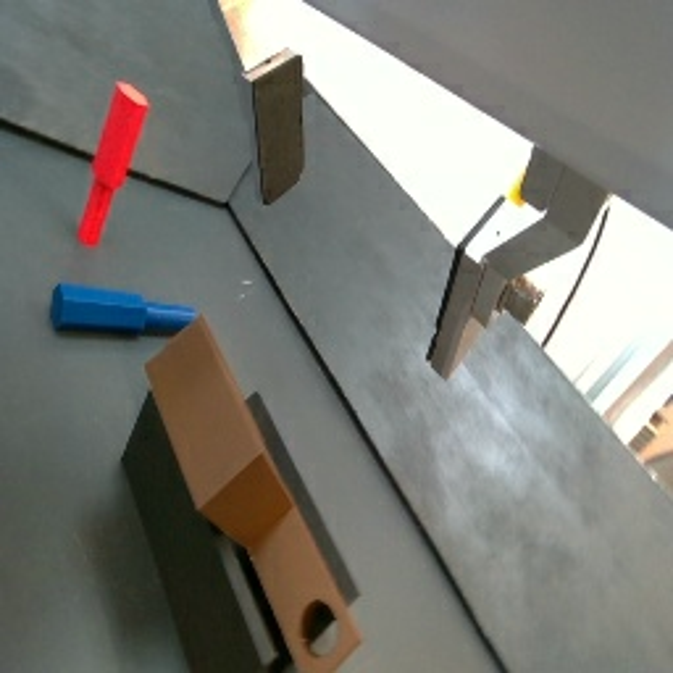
- pixel (298,303) observed depth (millimeters): 478
- pixel (435,458) range from camera (millimeters): 395
- distance from camera to pixel (655,542) (millimeters): 354
- pixel (261,114) depth estimate (millimeters): 138
- nearer the camera, pixel (74,109) or pixel (329,166): pixel (74,109)
- Euclidean distance pixel (261,114) to pixel (329,166) (millimeters): 437
- pixel (482,30) camera range (millimeters): 63
